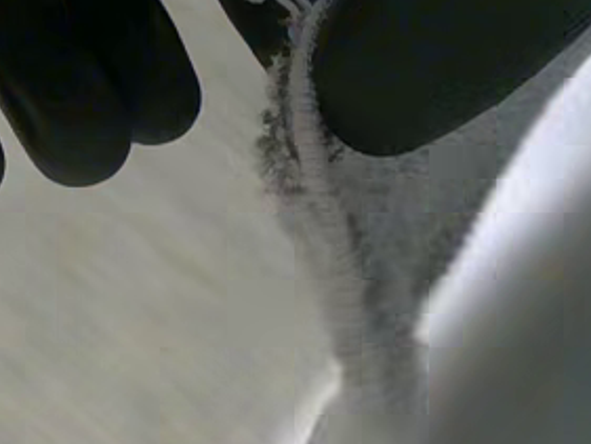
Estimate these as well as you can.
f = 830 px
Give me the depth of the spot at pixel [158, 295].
592 millimeters.

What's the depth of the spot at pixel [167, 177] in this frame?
602 millimeters.

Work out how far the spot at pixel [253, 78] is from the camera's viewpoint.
630 millimeters.

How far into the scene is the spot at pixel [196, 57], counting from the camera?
617 millimeters.

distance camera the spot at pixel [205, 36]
620 millimeters.

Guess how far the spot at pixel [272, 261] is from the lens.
621 millimeters.

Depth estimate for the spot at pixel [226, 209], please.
613 millimeters.

